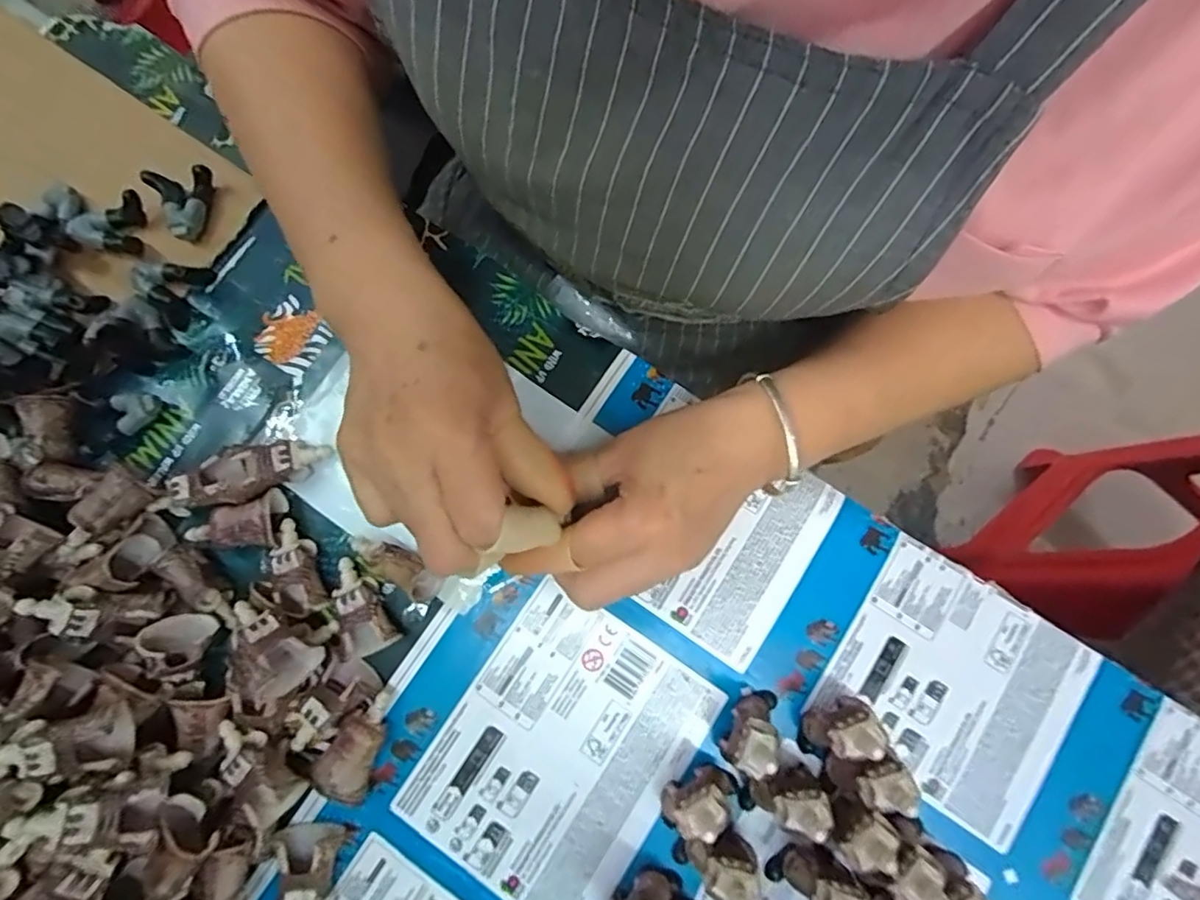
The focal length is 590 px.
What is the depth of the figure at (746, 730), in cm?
26.5
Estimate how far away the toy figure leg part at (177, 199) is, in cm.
34.6
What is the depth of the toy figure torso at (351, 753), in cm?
28.1
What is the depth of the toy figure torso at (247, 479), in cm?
30.9
